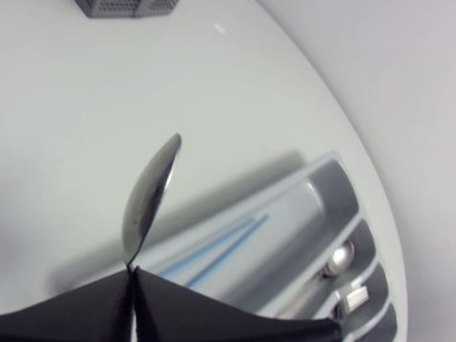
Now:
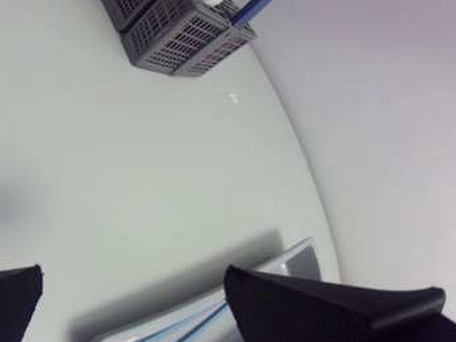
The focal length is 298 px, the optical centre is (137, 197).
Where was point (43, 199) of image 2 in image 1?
[11, 156]
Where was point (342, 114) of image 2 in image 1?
[342, 18]
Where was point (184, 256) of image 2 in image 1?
[178, 185]
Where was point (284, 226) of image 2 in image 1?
[302, 145]
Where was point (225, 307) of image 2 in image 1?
[239, 235]
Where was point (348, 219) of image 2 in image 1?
[379, 128]
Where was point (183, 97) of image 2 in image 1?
[154, 34]
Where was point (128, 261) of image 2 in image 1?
[109, 199]
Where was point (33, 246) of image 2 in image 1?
[6, 201]
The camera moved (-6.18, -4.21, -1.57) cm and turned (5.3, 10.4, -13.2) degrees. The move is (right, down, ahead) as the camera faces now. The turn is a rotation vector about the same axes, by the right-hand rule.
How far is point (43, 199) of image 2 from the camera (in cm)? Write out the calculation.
In image 1: (11, 156)
Lens distortion: too large to triangulate
Depth ~ 22.7 cm
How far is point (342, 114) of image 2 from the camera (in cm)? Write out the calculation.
In image 1: (342, 18)
Lens distortion: too large to triangulate
Depth ~ 56.2 cm
